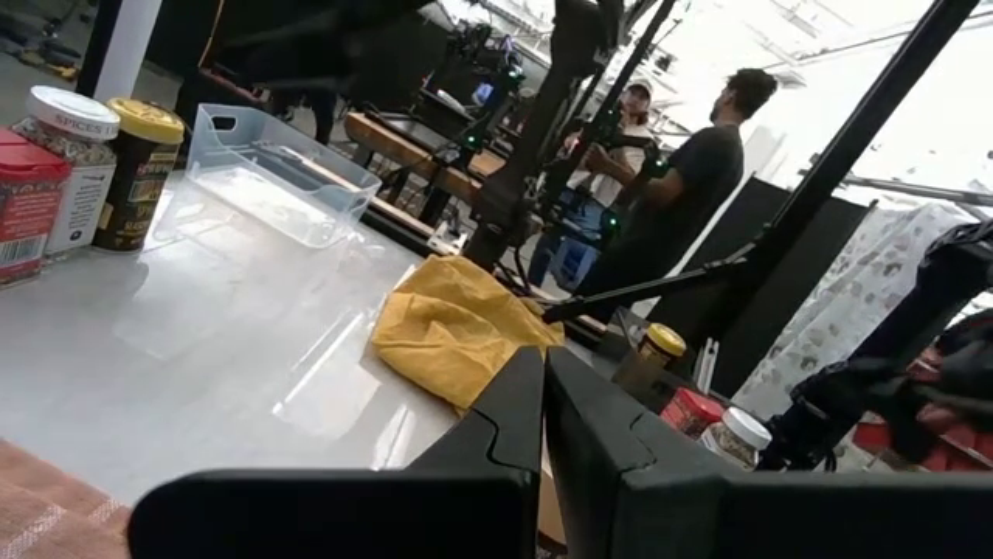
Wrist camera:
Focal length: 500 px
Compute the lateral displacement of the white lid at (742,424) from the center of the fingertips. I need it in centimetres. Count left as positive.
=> -22
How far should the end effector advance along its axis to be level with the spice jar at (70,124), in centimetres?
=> 22
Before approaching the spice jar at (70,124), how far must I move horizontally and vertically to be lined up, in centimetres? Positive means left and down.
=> (27, -4)
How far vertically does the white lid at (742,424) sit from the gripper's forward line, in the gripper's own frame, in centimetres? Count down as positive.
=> 23
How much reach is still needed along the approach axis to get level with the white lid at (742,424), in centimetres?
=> 30
